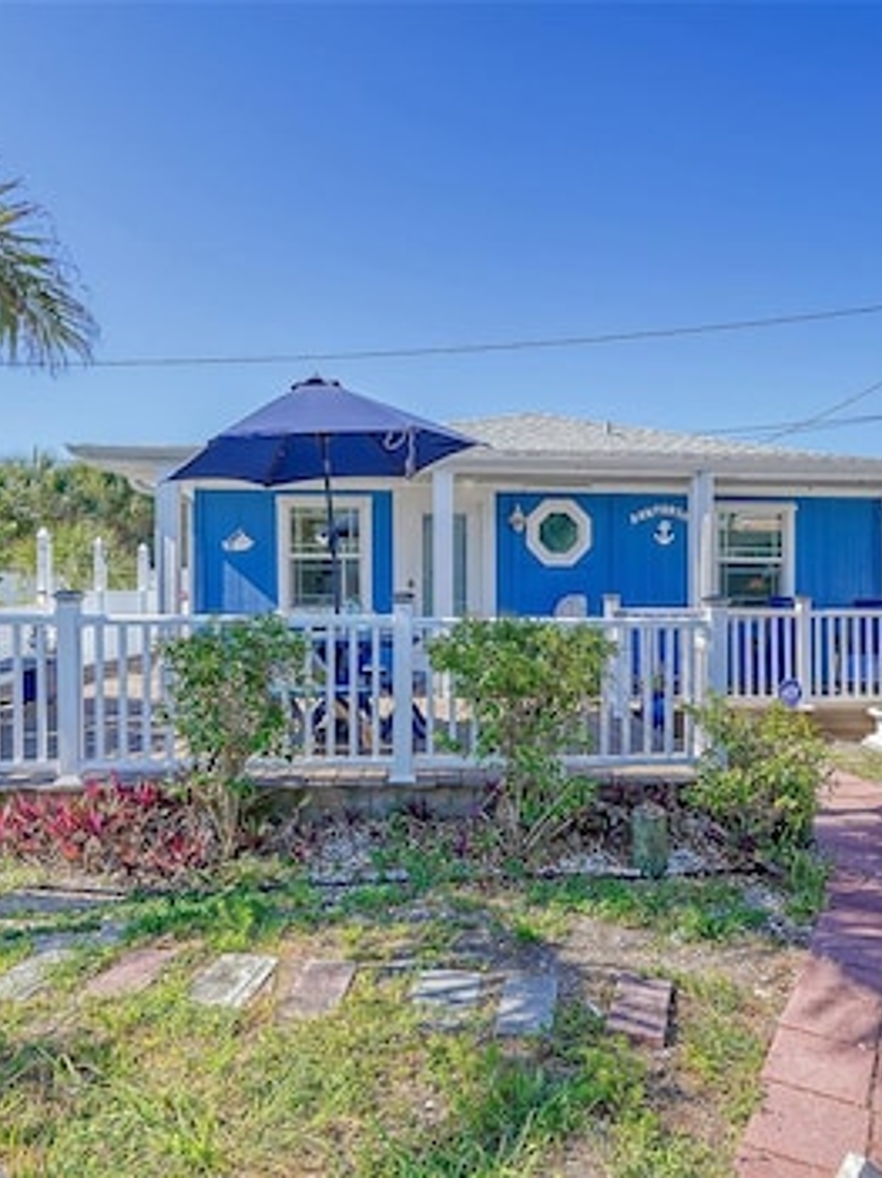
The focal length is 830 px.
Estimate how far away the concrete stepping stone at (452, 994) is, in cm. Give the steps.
Edge pixels: (409, 996), (485, 996)
Physical size ≈ 26.8 cm
Size in the image = 485 − 409 = 76 px
Depth = focal length × physical size ÷ size in the image = 830 × 26.8 ÷ 76 = 292.7 cm
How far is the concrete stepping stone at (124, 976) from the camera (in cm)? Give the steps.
Edge pixels: (99, 998), (172, 949)
Physical size ≈ 32.6 cm
Size in the image = √((172 − 99)² + (998 − 949)²) = 88 px
Depth = focal length × physical size ÷ size in the image = 830 × 32.6 ÷ 88 = 307.5 cm
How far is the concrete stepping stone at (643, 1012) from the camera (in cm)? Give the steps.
Edge pixels: (640, 977), (640, 1045)
Physical size ≈ 23.3 cm
Size in the image = 1045 − 977 = 68 px
Depth = focal length × physical size ÷ size in the image = 830 × 23.3 ÷ 68 = 284.4 cm
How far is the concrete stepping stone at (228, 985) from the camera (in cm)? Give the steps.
Edge pixels: (191, 1000), (277, 959)
Physical size ≈ 34.6 cm
Size in the image = √((277 − 191)² + (1000 − 959)²) = 95 px
Depth = focal length × physical size ÷ size in the image = 830 × 34.6 ÷ 95 = 302.3 cm
